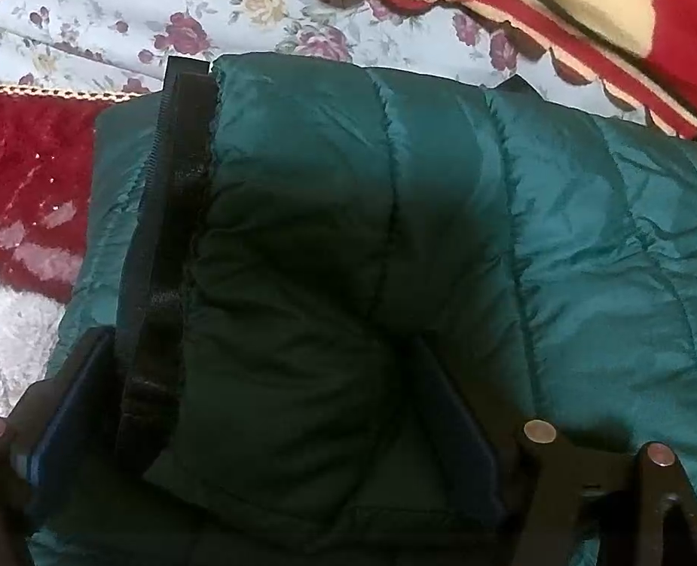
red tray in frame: no
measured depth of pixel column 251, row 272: 9.6 cm
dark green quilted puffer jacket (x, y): column 608, row 258
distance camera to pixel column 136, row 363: 8.6 cm
